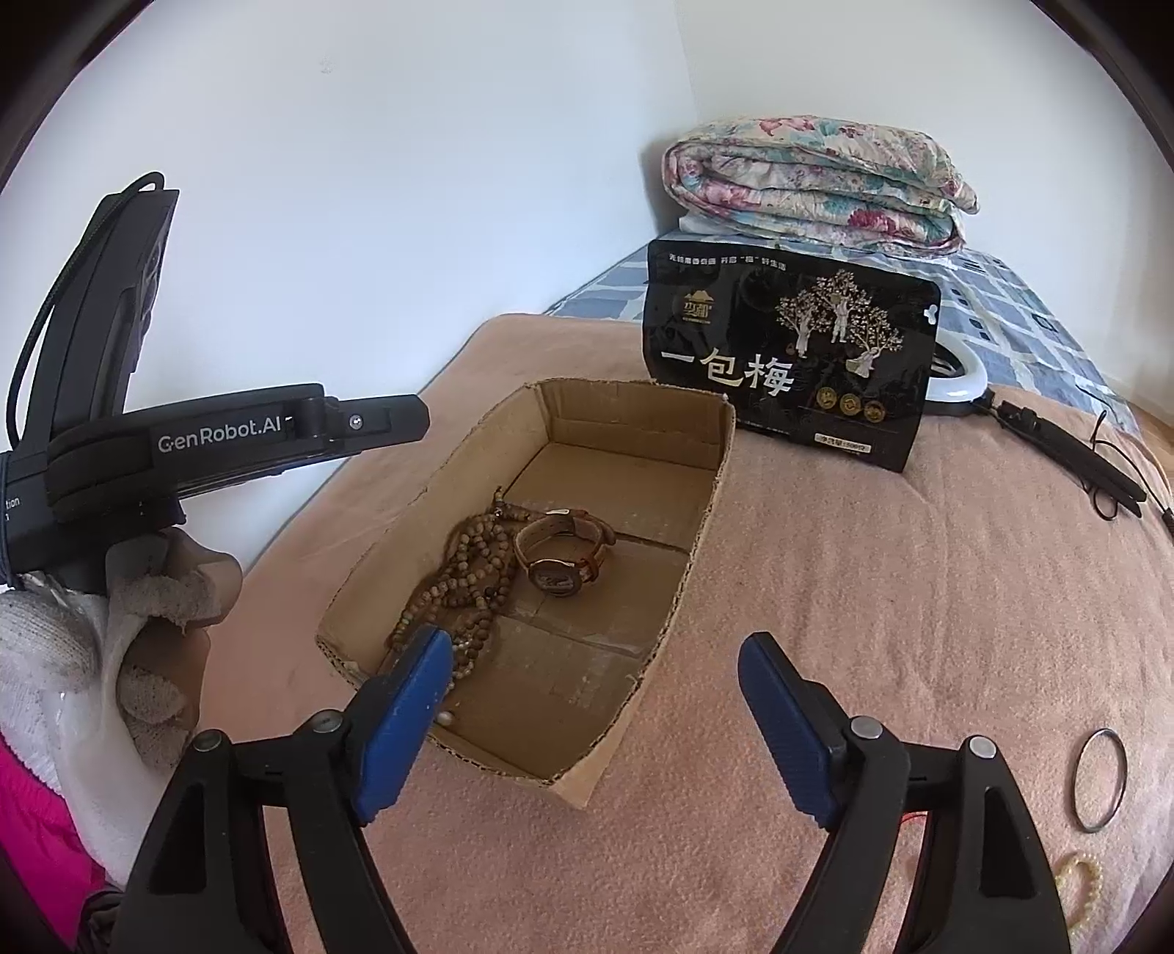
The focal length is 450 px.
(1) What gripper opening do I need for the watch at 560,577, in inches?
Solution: 2.3 inches
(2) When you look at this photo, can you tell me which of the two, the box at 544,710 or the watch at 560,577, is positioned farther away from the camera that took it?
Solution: The watch
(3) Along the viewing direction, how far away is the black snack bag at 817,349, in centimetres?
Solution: 29.3 centimetres
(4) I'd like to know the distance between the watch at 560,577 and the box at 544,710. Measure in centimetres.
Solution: 8.0 centimetres
